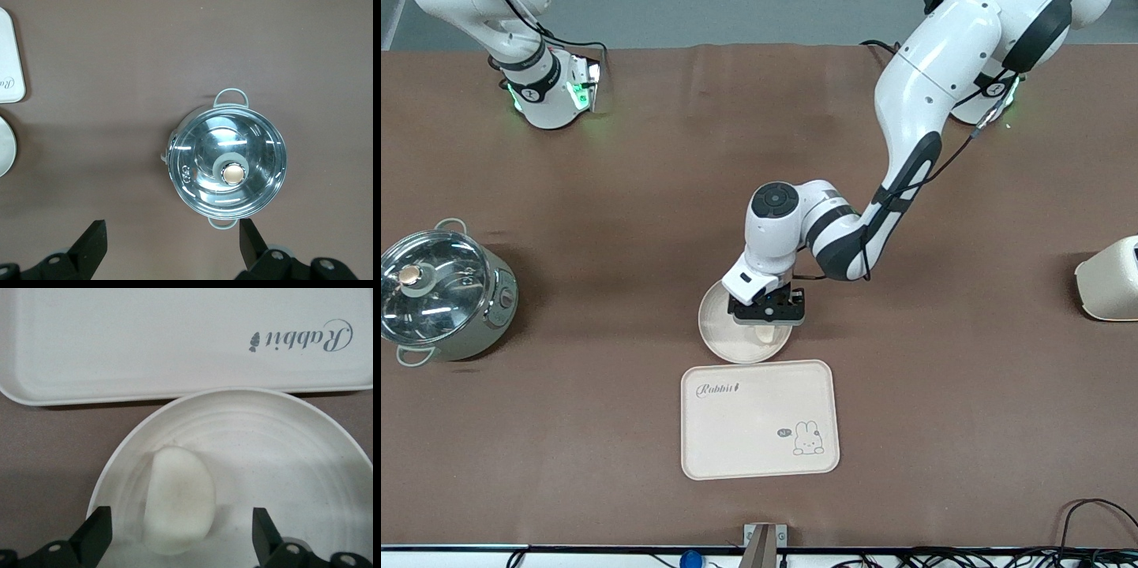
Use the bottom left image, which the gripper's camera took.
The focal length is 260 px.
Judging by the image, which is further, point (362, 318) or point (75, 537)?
point (362, 318)

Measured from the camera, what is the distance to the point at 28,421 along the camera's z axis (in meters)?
0.193

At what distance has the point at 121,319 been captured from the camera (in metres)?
0.200

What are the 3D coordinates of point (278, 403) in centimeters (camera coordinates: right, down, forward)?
(6.4, -1.7, 17.3)

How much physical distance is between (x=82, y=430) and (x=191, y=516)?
0.102m

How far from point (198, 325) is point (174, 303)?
27 millimetres

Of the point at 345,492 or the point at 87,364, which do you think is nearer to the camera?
the point at 345,492

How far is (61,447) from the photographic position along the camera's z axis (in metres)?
0.191

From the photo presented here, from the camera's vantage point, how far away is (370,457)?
7.51 inches

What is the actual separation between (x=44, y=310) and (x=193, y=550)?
0.211 metres

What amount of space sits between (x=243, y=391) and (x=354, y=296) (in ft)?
0.442

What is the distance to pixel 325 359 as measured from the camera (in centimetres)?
19.7

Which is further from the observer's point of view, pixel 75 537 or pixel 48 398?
pixel 48 398

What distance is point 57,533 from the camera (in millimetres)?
185

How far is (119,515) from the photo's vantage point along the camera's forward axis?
179 millimetres

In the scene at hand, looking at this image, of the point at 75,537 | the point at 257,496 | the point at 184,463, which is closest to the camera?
the point at 75,537

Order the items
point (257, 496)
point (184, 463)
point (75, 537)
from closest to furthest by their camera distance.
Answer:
1. point (75, 537)
2. point (184, 463)
3. point (257, 496)

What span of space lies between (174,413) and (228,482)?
63mm

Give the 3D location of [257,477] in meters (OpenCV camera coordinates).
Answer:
(0.052, 0.036, 0.184)

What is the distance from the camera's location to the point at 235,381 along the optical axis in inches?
7.66

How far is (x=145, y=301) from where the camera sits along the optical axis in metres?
0.202

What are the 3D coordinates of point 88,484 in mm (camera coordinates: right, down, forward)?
(-71, 41, 189)

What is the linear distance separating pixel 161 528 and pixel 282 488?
90 mm
